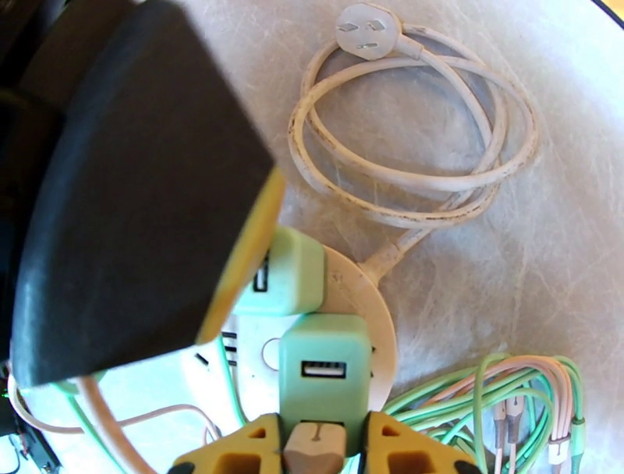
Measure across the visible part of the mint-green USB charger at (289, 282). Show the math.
True span ≈ 2.6 cm
Edges: (272, 315), (313, 239)
Apparent span = sqrt((313 - 272)^2 + (315 - 239)^2) = 86 px
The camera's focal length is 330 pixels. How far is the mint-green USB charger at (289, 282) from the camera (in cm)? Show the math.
Depth = focal length * true span / apparent span = 330 * 2.6 / 86 = 10.0 cm
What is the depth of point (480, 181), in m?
0.142
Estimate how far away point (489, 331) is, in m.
0.147
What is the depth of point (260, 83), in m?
0.177
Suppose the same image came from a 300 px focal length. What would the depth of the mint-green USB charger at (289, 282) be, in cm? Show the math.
Depth = focal length * true span / apparent span = 300 * 2.6 / 86 = 9.1 cm
